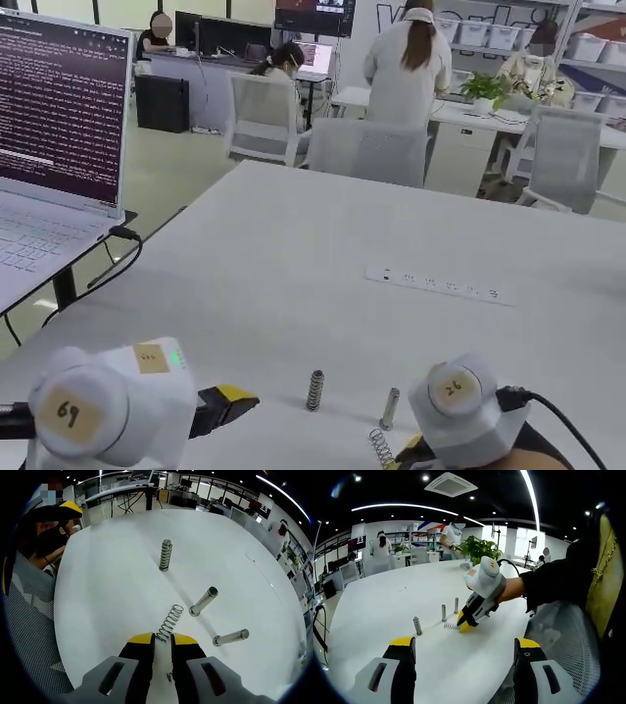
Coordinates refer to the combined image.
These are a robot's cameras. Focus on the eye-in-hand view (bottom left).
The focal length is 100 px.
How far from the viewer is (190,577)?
0.593 feet

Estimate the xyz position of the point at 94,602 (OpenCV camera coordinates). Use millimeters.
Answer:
(-105, 21, 140)

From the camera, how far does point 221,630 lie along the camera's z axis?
0.13 m

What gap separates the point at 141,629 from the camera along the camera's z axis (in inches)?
5.00

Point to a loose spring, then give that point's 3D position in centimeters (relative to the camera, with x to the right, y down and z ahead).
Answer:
(171, 619), at (1.5, 4.1, 13.8)

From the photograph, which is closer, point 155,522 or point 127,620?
point 127,620

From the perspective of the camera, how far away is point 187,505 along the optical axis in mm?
3262

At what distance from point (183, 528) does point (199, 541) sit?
0.275 ft

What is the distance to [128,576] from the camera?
0.565 ft

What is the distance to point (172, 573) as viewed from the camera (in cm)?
18.2

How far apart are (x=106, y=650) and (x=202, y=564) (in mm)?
230

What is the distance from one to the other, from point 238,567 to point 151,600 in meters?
0.25

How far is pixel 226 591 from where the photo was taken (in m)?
0.17

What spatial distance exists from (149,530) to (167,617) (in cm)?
25.3

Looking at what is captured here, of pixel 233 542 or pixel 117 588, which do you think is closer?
pixel 117 588

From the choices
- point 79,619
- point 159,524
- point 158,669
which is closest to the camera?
point 158,669

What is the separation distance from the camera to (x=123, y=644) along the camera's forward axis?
0.11 metres

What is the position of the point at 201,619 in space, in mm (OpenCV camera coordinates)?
(60, 44, 140)
